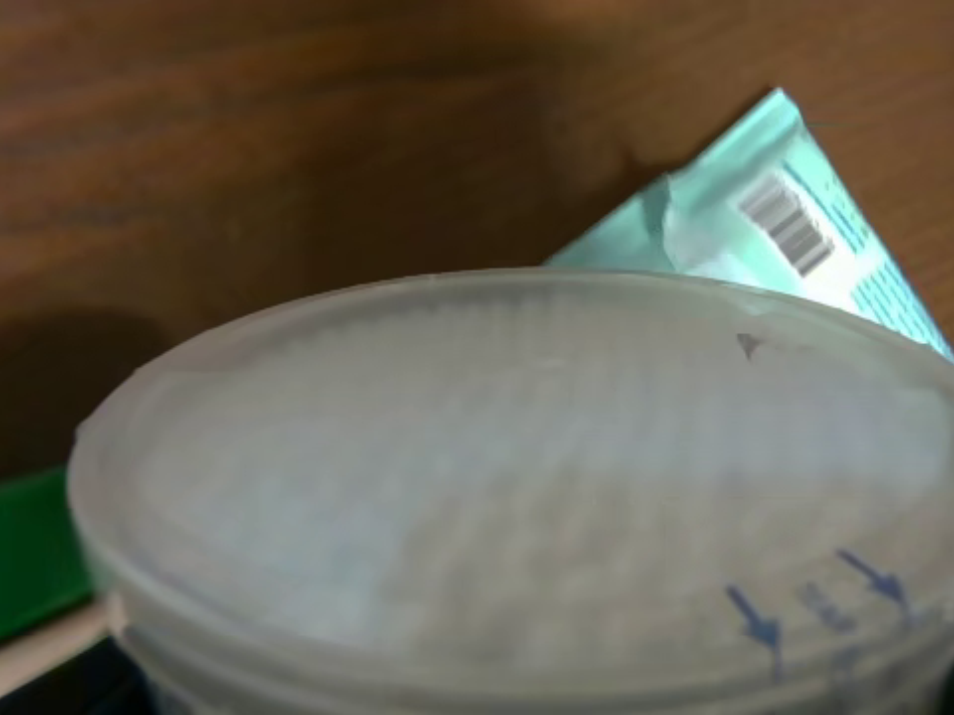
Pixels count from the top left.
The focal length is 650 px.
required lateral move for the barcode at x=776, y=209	Right
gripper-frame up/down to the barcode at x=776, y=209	4 centimetres up
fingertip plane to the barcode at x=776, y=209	8 centimetres
